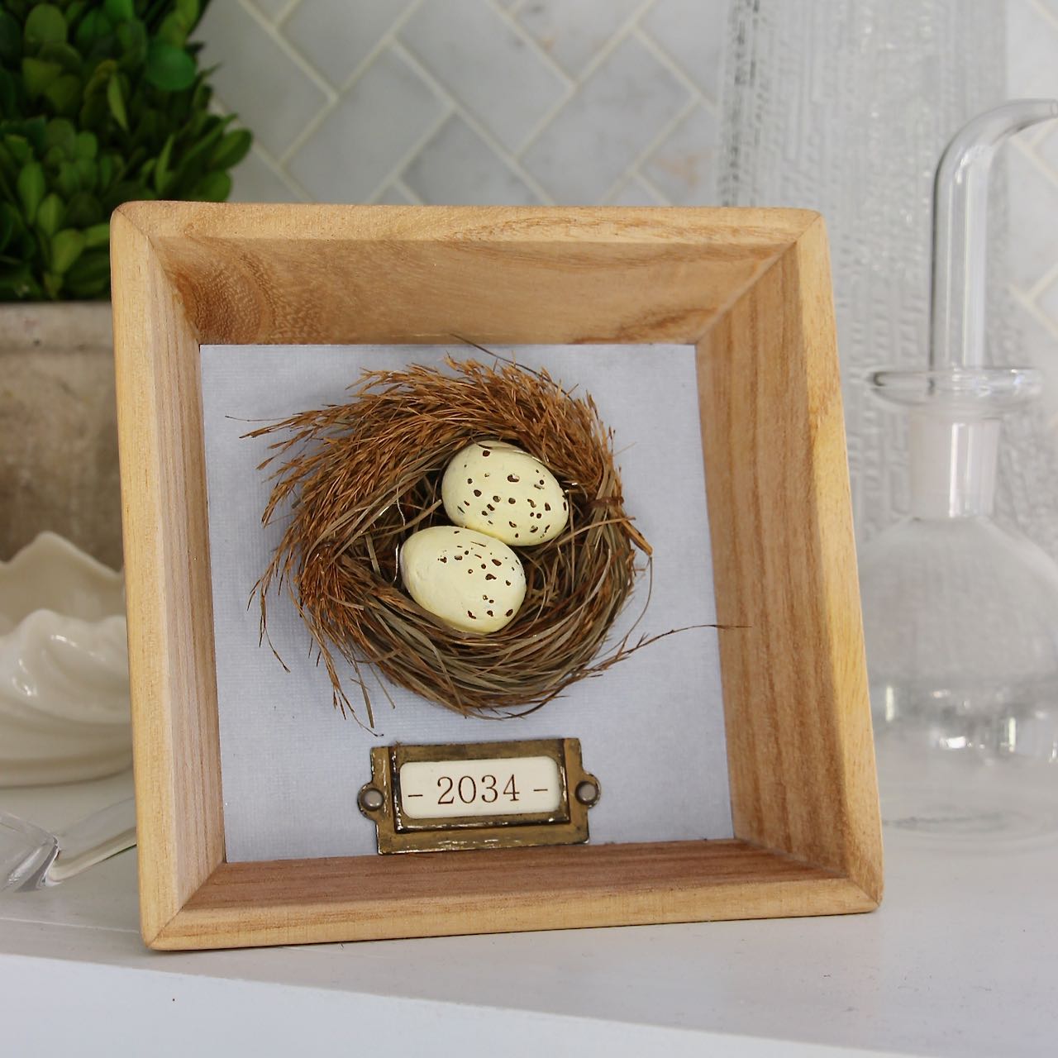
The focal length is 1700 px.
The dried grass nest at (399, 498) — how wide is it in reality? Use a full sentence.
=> The true width of the dried grass nest at (399, 498) is 0.108 meters.
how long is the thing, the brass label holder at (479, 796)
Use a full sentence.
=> Judging from the image, the brass label holder at (479, 796) is about 0.068 meters long.
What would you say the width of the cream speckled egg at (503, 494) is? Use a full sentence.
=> Side to side, the width of the cream speckled egg at (503, 494) is about 0.024 meters.
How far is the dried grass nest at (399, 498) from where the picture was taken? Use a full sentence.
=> The distance between the lens and the dried grass nest at (399, 498) is 0.472 meters.
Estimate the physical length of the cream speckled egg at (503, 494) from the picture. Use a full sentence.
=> The longest measurement of the cream speckled egg at (503, 494) is around 0.036 meters.
